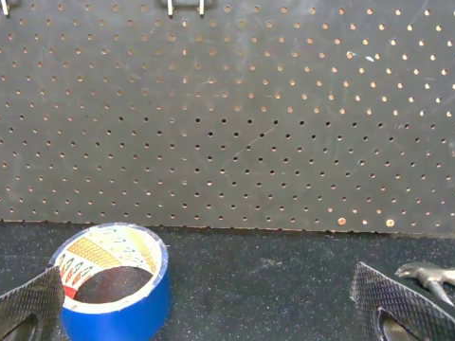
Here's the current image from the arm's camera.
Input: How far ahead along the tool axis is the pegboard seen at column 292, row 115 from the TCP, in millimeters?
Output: 217 millimeters.
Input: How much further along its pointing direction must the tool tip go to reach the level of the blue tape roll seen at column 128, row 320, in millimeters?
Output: 60 millimeters.
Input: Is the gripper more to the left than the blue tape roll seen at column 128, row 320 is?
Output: Nope.
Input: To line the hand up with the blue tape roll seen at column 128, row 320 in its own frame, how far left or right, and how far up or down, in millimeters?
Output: Left: 54 millimeters, down: 109 millimeters.
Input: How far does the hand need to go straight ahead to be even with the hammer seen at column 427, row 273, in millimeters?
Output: 120 millimeters.
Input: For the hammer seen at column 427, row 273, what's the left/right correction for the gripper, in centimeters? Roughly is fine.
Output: Right: 18 centimeters.
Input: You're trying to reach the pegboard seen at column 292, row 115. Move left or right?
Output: Right.
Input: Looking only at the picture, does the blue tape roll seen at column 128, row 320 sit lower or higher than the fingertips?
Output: Lower.
